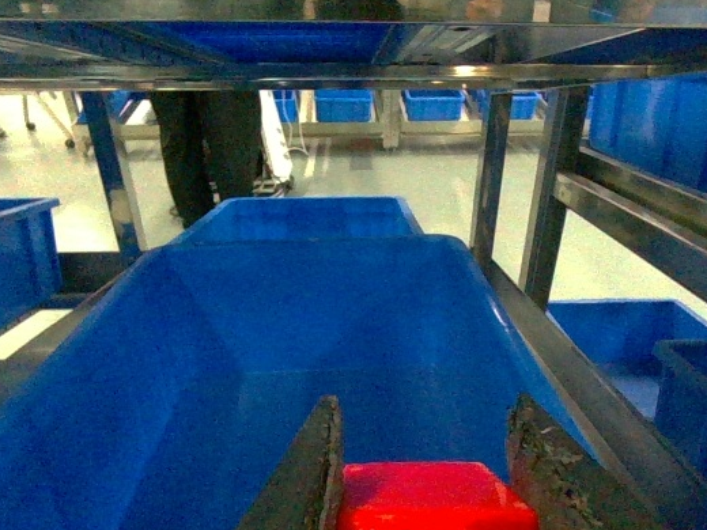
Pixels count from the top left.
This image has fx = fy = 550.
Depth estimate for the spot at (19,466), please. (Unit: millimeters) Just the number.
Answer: 312
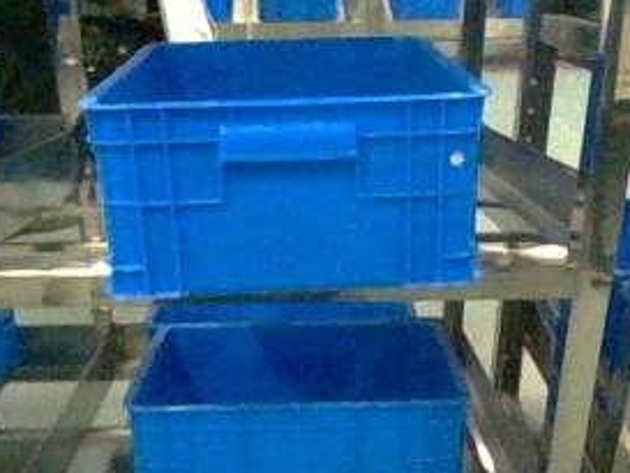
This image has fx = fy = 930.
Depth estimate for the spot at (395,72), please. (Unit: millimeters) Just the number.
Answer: 1120
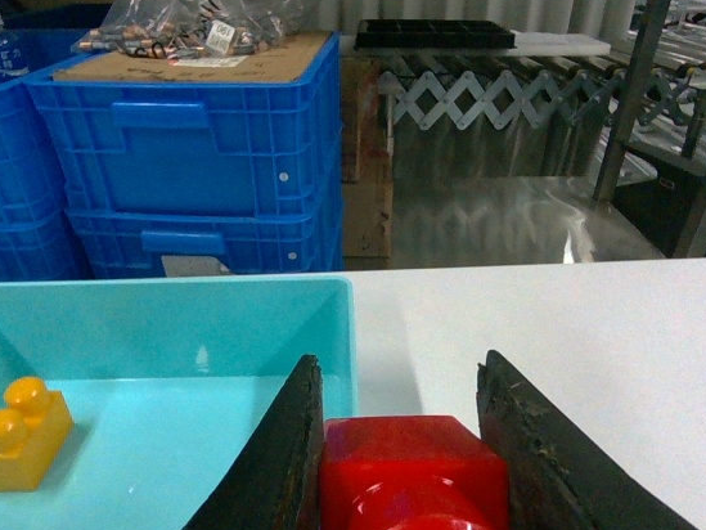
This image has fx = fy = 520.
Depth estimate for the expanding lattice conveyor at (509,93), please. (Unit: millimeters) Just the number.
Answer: 1471
